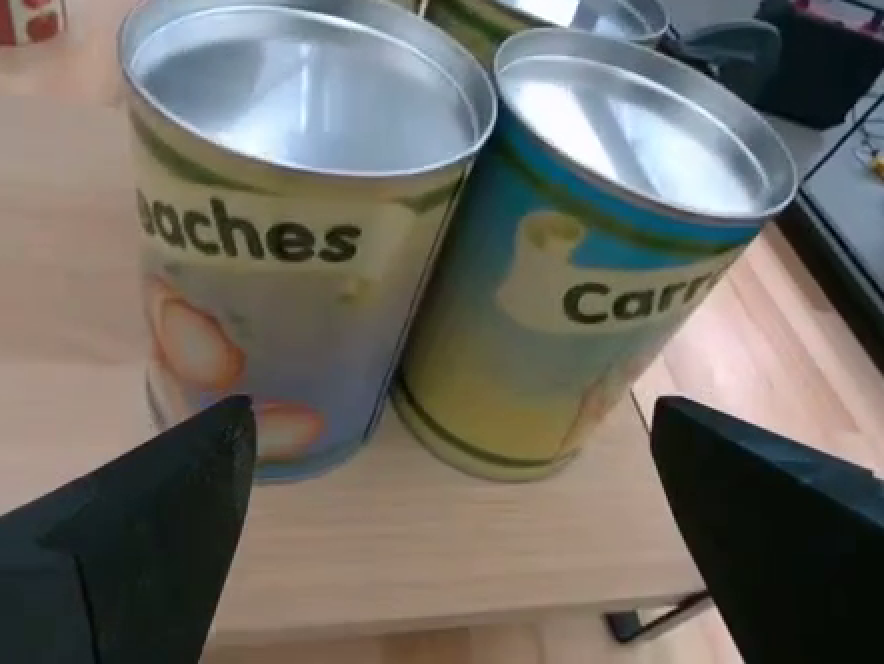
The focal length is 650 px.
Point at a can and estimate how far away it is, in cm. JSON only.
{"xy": [633, 181], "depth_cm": 12.4}
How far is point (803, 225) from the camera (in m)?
0.392
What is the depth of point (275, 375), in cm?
13.2
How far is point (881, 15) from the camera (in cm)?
256.5
